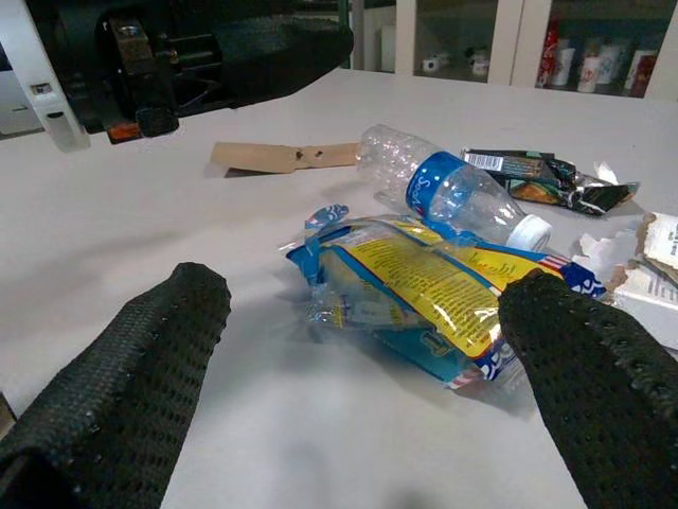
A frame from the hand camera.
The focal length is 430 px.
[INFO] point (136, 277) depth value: 28 cm
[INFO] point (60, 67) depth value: 14 cm
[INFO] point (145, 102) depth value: 14 cm
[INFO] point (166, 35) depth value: 14 cm
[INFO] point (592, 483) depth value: 7 cm
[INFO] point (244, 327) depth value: 23 cm
